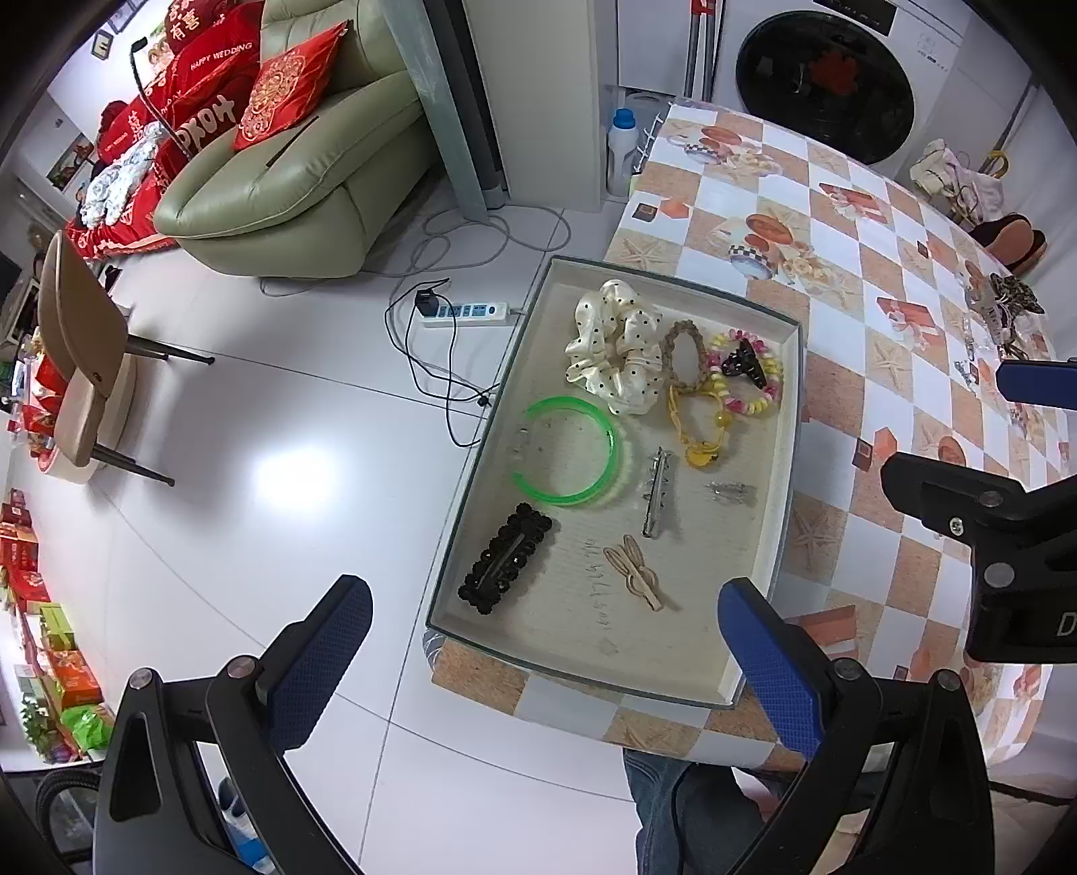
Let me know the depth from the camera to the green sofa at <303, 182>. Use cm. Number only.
56.3

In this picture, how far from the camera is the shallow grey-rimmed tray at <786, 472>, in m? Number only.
0.255

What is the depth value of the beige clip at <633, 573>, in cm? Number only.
26.8

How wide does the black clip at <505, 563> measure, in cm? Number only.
2.8

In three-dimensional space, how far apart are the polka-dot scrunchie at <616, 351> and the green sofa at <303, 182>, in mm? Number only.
736

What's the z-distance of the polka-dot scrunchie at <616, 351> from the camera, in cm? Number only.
28.2

